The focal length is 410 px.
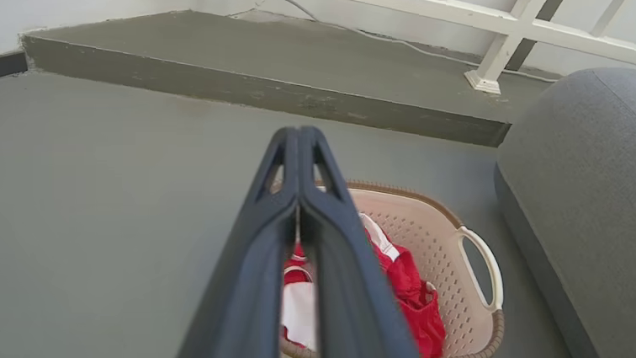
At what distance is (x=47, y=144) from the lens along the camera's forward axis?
0.625 meters

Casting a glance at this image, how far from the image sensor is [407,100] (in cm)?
87.6

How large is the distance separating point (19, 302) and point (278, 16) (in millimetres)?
821

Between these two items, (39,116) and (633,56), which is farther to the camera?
(633,56)

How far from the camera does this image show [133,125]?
70.5cm

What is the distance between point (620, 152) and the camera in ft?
1.745

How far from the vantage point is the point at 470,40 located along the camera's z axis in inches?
45.24

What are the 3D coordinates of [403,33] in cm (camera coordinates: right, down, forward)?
(24.0, -40.9, 112.3)

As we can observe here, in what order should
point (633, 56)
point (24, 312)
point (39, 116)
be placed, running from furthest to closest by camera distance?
point (633, 56)
point (39, 116)
point (24, 312)

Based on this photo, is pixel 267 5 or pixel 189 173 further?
pixel 267 5

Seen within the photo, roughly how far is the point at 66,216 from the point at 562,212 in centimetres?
69.0

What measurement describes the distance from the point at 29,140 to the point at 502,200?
0.801 metres

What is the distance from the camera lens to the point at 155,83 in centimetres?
77.0

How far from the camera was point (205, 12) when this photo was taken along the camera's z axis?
942 mm

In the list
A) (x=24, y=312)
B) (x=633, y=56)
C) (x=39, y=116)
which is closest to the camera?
(x=24, y=312)

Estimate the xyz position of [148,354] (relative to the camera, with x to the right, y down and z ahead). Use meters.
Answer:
(-0.194, 0.200, 0.483)

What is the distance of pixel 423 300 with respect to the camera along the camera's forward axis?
0.557 meters

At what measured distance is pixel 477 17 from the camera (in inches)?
34.24

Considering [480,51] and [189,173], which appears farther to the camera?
[480,51]

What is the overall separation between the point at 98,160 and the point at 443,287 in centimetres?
54.6

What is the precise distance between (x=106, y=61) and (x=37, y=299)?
44.9cm

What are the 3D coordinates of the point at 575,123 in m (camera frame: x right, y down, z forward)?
(0.364, -0.080, 0.597)

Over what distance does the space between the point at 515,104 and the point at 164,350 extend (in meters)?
0.909
